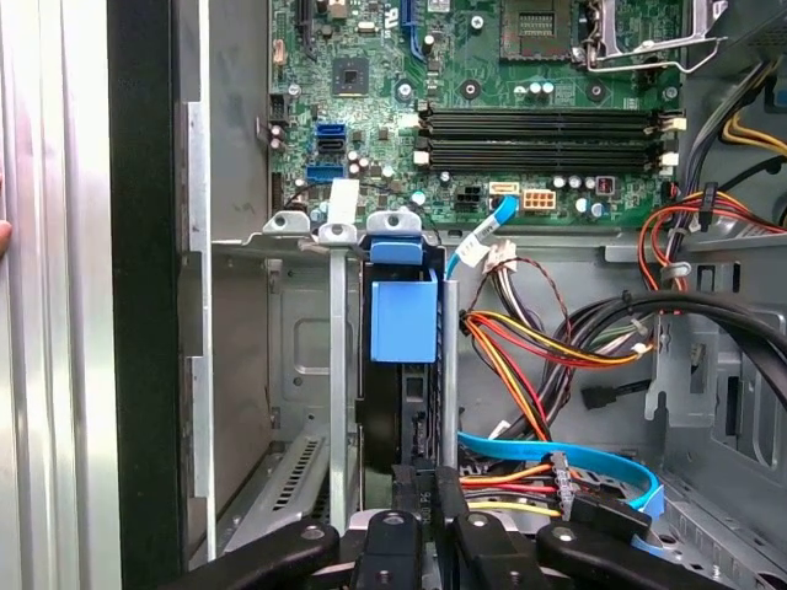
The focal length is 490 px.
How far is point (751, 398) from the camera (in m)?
0.285
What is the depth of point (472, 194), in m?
0.278
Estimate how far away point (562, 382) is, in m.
0.251
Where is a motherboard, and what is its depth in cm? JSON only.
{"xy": [455, 105], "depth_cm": 28.7}
